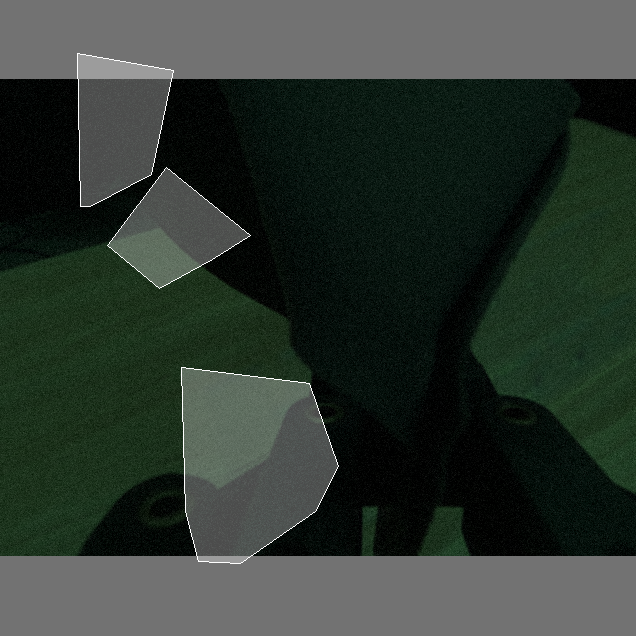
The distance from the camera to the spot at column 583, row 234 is 0.32 m.
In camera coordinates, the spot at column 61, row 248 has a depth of 1.57 m.
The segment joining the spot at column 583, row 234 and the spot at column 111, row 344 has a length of 0.33 m.
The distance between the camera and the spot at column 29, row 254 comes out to 1.55 m.
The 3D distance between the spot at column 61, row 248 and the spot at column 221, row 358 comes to 1.50 m.
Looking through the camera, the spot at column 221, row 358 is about 0.31 m away.
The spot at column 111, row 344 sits 0.33 m from the camera.
